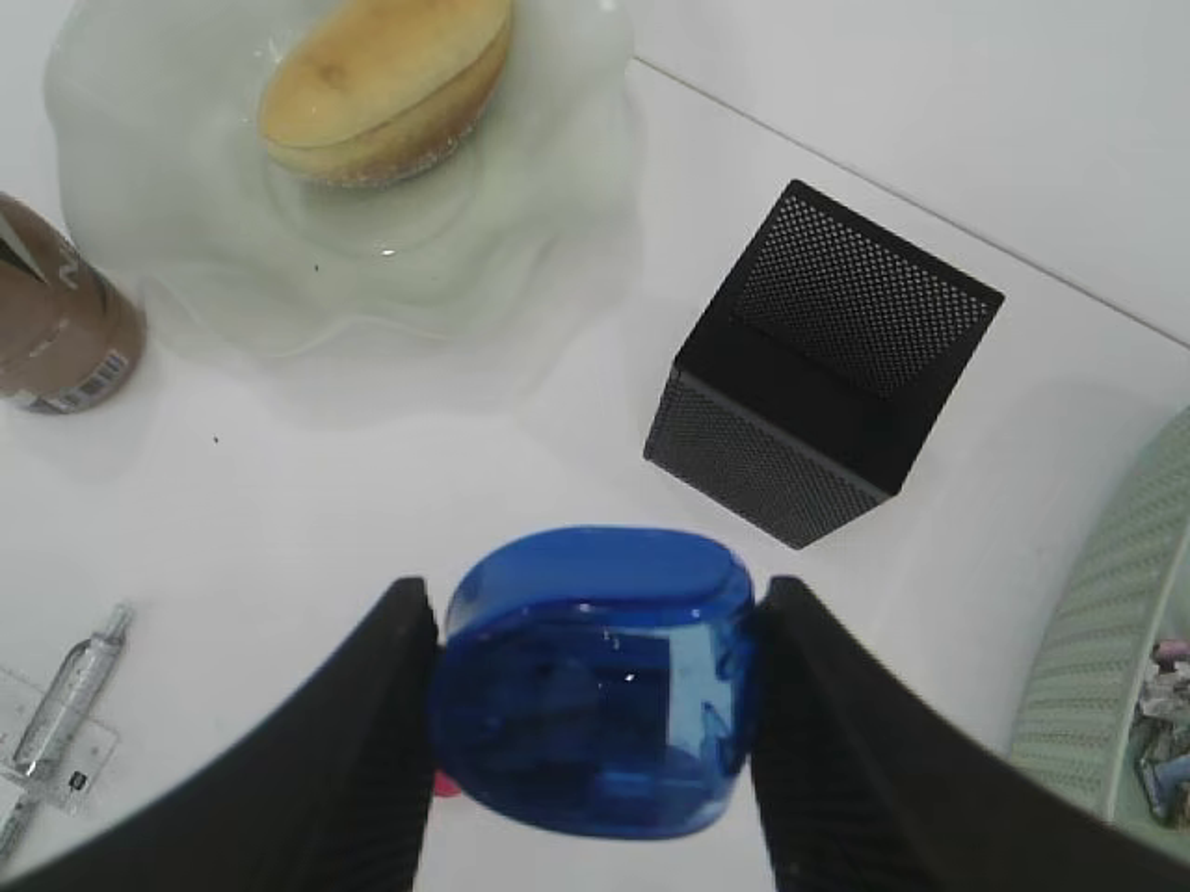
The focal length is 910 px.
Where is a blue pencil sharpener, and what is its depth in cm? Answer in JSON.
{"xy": [592, 701], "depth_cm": 10.9}
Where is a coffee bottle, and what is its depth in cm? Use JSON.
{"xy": [71, 333], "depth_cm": 31.7}
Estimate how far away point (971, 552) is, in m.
0.355
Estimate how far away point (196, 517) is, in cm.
34.9
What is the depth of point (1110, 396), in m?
0.376
